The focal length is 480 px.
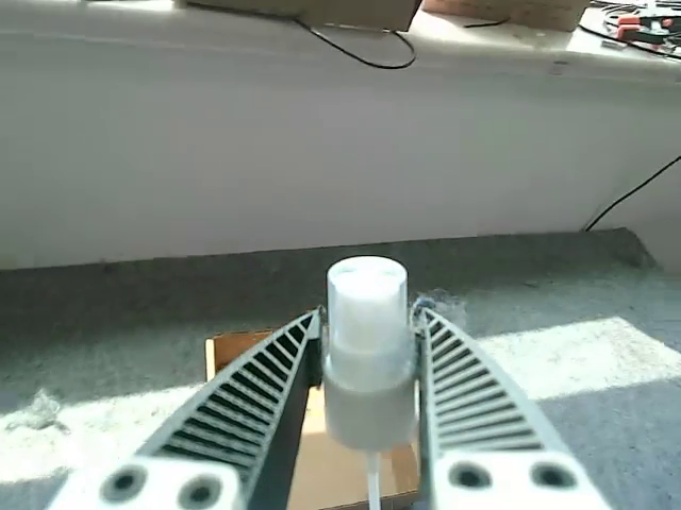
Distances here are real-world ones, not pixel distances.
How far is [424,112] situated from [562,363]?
0.306 metres

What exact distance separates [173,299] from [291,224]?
149mm

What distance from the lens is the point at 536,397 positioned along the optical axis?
0.479m

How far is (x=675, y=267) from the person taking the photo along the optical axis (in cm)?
84.1

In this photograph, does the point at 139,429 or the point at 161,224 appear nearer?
the point at 139,429

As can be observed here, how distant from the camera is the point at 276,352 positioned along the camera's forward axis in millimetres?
121

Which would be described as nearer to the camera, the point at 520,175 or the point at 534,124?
the point at 534,124

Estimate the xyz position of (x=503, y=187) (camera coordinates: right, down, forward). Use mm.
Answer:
(207, -84, 607)

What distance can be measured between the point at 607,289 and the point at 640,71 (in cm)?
26.9

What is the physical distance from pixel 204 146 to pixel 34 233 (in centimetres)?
18.3

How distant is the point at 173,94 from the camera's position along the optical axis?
408 mm

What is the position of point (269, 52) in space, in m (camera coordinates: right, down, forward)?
(-0.053, -0.153, 0.366)

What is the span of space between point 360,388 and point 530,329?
48.1cm

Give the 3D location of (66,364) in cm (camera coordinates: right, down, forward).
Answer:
(-23.7, 9.7, 41.9)

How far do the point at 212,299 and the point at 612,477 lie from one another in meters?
0.412

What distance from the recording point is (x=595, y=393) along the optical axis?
19.47 inches

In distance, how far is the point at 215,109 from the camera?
1.406ft

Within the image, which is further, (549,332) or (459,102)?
(549,332)

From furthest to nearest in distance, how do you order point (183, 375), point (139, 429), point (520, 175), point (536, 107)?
point (520, 175), point (536, 107), point (183, 375), point (139, 429)

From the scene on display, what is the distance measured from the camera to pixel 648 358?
54.5 cm

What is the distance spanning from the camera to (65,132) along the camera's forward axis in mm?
403

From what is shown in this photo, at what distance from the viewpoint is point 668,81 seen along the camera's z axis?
523 millimetres

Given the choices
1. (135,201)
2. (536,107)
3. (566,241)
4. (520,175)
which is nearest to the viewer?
(135,201)
